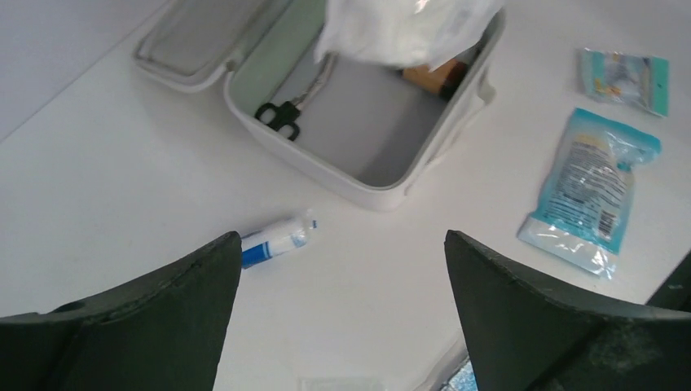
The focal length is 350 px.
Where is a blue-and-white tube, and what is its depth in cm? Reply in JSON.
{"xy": [275, 242], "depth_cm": 37.7}
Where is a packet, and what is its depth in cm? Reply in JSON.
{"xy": [403, 28], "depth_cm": 19.8}
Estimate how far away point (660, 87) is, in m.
0.399
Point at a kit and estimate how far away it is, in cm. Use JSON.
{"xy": [319, 168], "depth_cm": 34.2}
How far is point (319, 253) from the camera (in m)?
0.397
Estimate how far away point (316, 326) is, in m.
0.377
